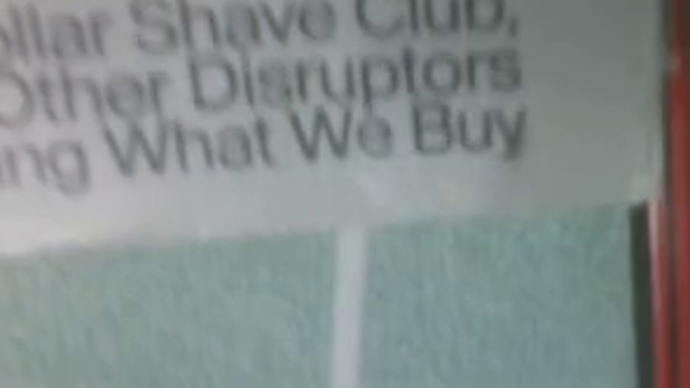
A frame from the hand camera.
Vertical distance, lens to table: 12.9 centimetres
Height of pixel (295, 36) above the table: 2.5 centimetres
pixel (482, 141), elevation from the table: 2.6 centimetres
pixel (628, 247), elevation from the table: 0.0 centimetres
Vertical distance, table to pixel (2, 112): 2.4 centimetres
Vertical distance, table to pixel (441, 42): 2.5 centimetres
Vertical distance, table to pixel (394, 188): 2.5 centimetres
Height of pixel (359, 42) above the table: 2.5 centimetres
